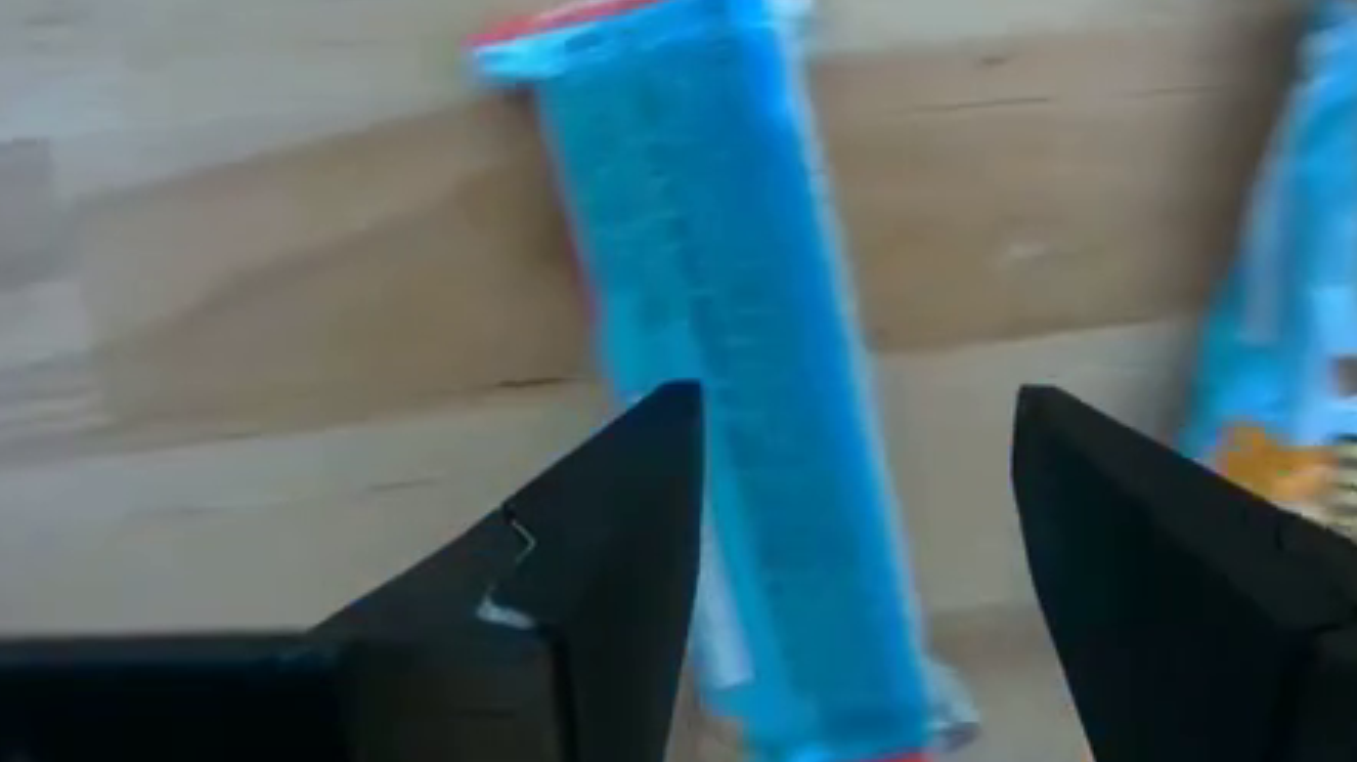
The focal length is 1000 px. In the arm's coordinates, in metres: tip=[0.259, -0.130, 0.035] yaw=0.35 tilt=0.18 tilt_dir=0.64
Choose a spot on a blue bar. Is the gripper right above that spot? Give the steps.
Blue bar: at (713, 305)
Spot straight below the gripper: (832, 373)
Offset right in the picture ≈ -0.014 m
Offset up in the picture ≈ 0.008 m
Picture right, in the arm's axes = (cos(yaw), sin(yaw)) = (cos(0.35), sin(0.35)) = (0.939, 0.343)
Picture up, in the arm's axes = (-sin(yaw), cos(yaw)) = (-0.343, 0.939)
Move = offset right * picture right + offset up * picture up = -0.014 * (0.939, 0.343) + 0.008 * (-0.343, 0.939) = (-0.016, 0.003) m
Goal = tip + move = (0.259, -0.130) + (-0.016, 0.003) = (0.243, -0.127) m
Length of the move = sqrt((-0.016)^2 + 0.003^2) = 0.016 m
Lined up (within 0.02 m)? 0.016 < 0.02, so yes
